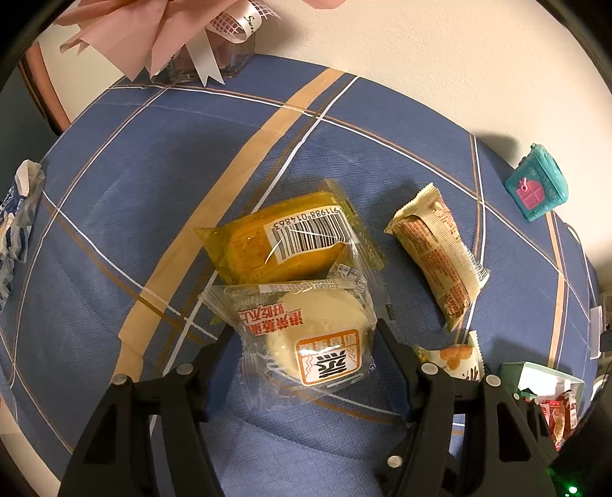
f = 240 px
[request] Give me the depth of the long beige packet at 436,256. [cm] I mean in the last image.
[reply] 14.4
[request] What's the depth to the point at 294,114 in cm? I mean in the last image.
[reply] 21.1
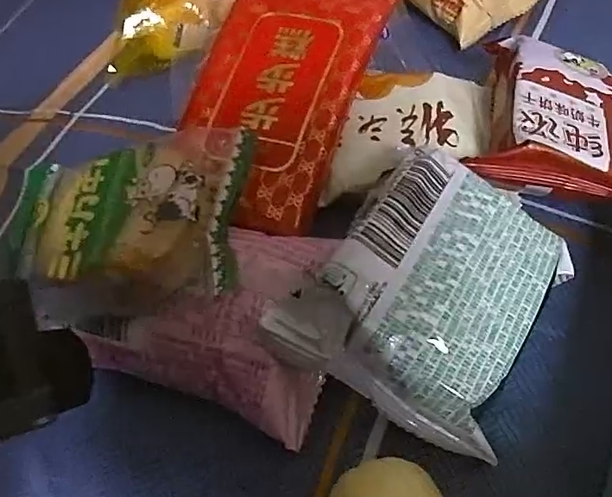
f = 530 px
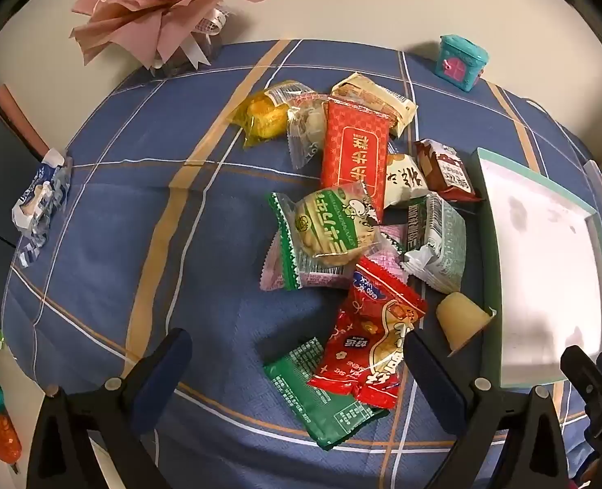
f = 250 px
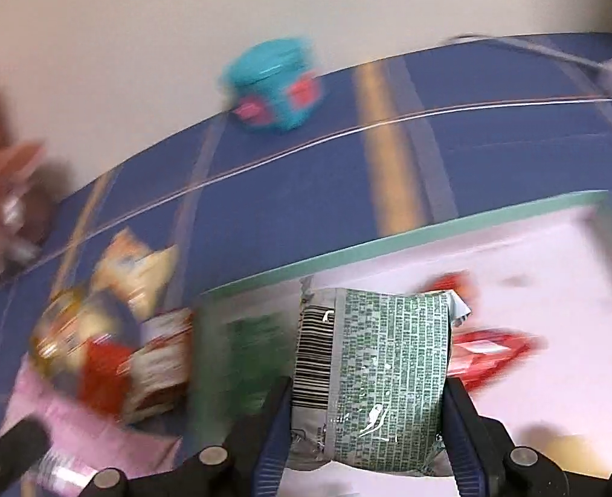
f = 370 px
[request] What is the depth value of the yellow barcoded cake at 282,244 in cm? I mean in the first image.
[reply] 11.7
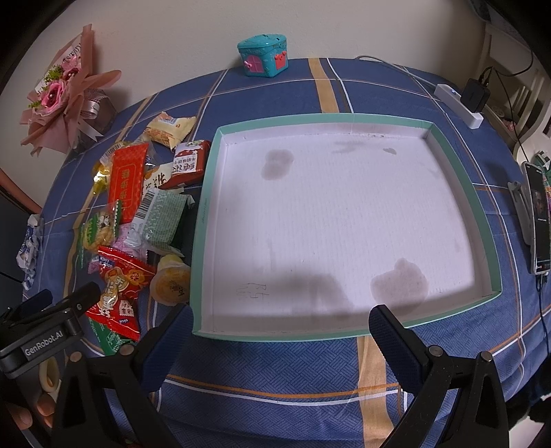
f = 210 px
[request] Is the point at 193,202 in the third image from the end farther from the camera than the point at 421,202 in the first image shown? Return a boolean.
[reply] true
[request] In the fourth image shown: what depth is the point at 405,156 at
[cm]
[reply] 30.3
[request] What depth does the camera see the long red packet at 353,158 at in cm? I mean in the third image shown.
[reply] 21.6
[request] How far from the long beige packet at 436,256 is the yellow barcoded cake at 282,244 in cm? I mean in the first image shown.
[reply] 10.5
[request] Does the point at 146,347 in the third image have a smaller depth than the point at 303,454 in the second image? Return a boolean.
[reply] false
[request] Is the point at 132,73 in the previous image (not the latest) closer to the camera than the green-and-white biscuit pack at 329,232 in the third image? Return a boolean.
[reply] false
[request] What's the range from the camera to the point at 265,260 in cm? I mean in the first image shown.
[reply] 11.7
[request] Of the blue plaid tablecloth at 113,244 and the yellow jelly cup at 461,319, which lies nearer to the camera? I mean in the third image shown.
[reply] yellow jelly cup
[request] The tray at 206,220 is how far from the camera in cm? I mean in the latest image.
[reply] 19.2
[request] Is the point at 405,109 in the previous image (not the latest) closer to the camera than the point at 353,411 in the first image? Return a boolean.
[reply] false
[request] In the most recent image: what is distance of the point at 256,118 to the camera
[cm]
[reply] 26.9
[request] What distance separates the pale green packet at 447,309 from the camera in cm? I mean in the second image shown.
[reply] 12.0
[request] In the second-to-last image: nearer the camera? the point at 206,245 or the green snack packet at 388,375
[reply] green snack packet at 388,375
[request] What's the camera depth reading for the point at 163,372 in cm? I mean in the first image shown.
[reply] 12.5
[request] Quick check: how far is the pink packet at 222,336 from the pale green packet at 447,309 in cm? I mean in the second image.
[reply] 5.6
